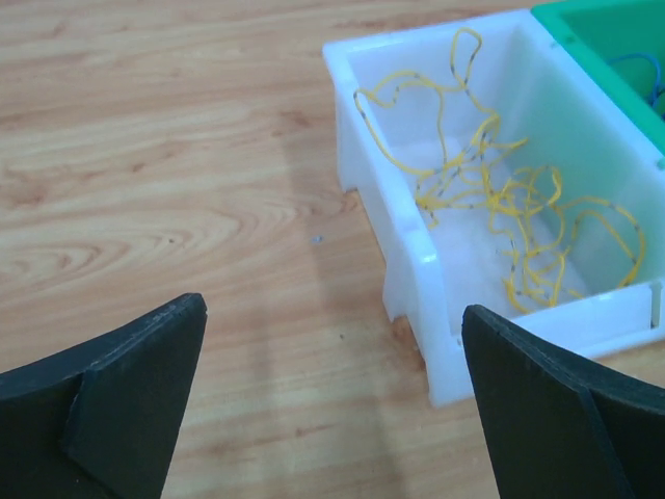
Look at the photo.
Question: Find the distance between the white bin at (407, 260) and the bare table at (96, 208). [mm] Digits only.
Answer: 213

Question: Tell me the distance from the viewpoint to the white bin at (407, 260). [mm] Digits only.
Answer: 169

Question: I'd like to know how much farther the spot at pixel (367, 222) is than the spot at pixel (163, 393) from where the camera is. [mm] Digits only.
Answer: 154

